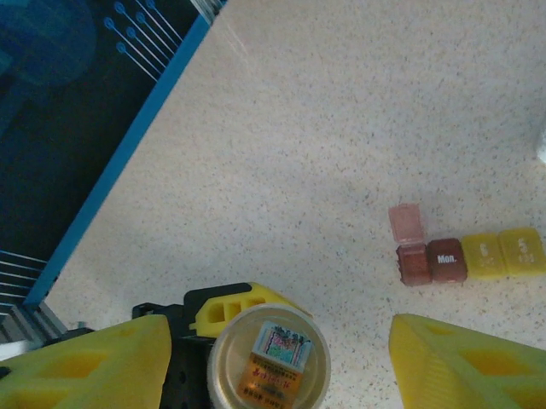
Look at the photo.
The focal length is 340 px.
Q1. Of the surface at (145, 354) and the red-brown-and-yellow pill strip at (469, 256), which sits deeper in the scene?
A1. the red-brown-and-yellow pill strip at (469, 256)

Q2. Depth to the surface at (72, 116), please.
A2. approx. 60.1 centimetres

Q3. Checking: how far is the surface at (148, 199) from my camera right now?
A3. approx. 56.0 centimetres

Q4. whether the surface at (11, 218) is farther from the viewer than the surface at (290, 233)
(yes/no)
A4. yes

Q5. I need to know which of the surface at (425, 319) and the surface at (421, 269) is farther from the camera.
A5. the surface at (421, 269)

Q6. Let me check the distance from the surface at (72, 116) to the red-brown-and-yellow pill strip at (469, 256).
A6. approx. 65.7 centimetres

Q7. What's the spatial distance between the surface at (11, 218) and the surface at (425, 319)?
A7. approx. 69.3 centimetres

